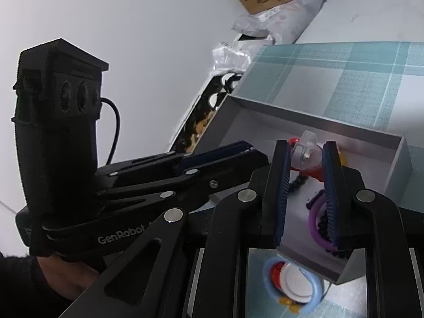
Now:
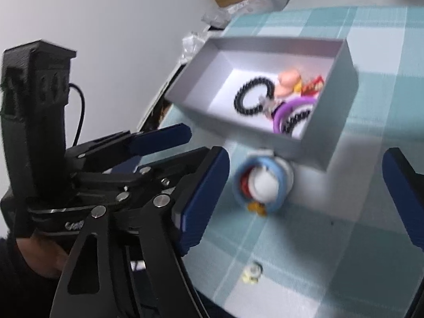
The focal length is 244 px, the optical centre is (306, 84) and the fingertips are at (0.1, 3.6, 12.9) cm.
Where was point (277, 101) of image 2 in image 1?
[316, 188]
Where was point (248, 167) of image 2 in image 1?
[279, 262]
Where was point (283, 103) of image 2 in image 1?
[322, 193]
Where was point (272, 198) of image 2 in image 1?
[306, 298]
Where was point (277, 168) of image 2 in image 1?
[312, 275]
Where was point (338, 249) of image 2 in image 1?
out of view
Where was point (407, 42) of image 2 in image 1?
out of view
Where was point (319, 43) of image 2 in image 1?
[369, 133]
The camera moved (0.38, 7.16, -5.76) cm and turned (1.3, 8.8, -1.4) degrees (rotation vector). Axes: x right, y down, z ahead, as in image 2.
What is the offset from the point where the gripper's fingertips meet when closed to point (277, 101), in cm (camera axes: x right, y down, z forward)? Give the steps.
Same point in image 1: (316, 188)
Lens distortion: small
Without the rotation = (316, 188) rotated by (-1.3, -8.8, 1.4) degrees = (276, 195)
Parallax in y = 195 − 101 = 94 px
Pixels from centre = 195 − 84 = 111 px
Depth = (focal length × move down − pixels from centre × move ahead) ÷ parallax = (244 × 7.16 − 111 × (-5.76)) ÷ 94 = (1747.04 − (-639.36)) ÷ 94 = 2386.4 ÷ 94 = 25.4 cm
Right of the camera = (x − centre x) × depth ÷ focal length = (277 − 306) × 25.4 ÷ 244 = -3.0 cm
Down from the camera = (y − centre y) × depth ÷ focal length = (101 − 84) × 25.4 ÷ 244 = 1.8 cm
From the fingertips = (right, down, depth) − fingertips = (-3.0, 1.8, 25.4) − (0.1, 3.6, 12.9) = (-3.1, -1.8, 12.5) cm
Would closing now pinch that exact spot? no
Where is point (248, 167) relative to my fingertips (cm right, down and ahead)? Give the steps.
Same point in image 1: (279, 262)
Lens distortion: too large to triangulate
Depth by eye ≈ 20.7 cm
Right of the camera ≈ -5.3 cm
Down from the camera ≈ 7.4 cm
From the fingertips = (right, down, depth) − fingertips = (-5.3, 7.4, 20.7) − (0.1, 3.6, 12.9) = (-5.4, 3.8, 7.8) cm
Would closing now pinch that exact spot? no
